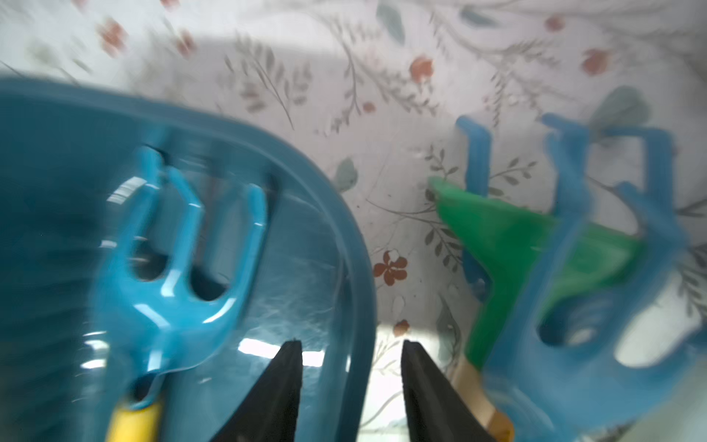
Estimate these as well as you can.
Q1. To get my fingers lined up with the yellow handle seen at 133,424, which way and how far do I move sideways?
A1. left by 4in

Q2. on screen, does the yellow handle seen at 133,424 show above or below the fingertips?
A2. below

